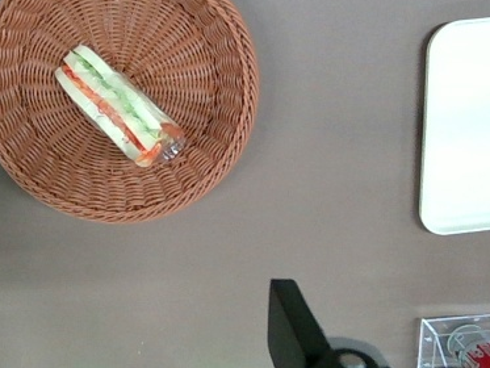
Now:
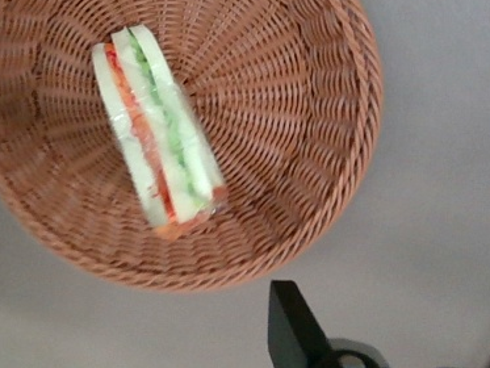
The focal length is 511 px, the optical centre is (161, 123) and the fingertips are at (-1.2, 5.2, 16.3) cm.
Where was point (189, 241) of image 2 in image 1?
[173, 175]
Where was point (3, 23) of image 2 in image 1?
out of view
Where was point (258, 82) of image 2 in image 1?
[169, 50]
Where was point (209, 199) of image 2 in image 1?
[160, 129]
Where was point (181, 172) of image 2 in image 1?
[138, 121]
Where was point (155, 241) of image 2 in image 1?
[150, 184]
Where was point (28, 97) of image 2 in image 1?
[26, 124]
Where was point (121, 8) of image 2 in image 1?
[62, 40]
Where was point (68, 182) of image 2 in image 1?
[76, 170]
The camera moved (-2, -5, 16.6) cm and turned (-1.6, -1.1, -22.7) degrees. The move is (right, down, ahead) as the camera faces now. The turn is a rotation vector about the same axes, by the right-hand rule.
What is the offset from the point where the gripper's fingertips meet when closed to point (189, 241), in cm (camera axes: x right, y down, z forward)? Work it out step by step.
Same point in image 1: (173, 175)
Lens distortion: small
Corrected for the turn = (173, 175) rotated by (1.6, 1.1, 22.7) degrees = (164, 164)
Shift in y = 164 - 241 = -77 px
Pixels from centre = 164 - 123 = 41 px
Depth = (focal length · move down - pixels from centre · move ahead) / shift = (511 · (-5) - 41 · 16.6) / (-77) = (-2555 - 680.6) / (-77) = -3235.6 / (-77) = 42.0 cm
Right of the camera = (x - centre x) · depth / focal length = (189 - 161) · 42.0 / 511 = 2.3 cm
Down from the camera = (y - centre y) · depth / focal length = (241 - 123) · 42.0 / 511 = 9.7 cm
Offset = (right, down, depth) - fingertips = (2.3, 9.7, 42.0) - (-1.2, 5.2, 16.3) = (3.5, 4.5, 25.7) cm
Between the fingers? no
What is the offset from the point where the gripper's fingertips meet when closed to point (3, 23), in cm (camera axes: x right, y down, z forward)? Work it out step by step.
Same point in image 1: out of view, so can't triangulate
Estimated depth ≈ 35.7 cm
Right of the camera = (x - centre x) · depth / focal length = (3 - 161) · 35.7 / 511 = -11.0 cm
Down from the camera = (y - centre y) · depth / focal length = (23 - 123) · 35.7 / 511 = -7.0 cm
Offset = (right, down, depth) - fingertips = (-11.0, -7.0, 35.7) - (-1.2, 5.2, 16.3) = (-9.8, -12.2, 19.4) cm
Between the fingers? no
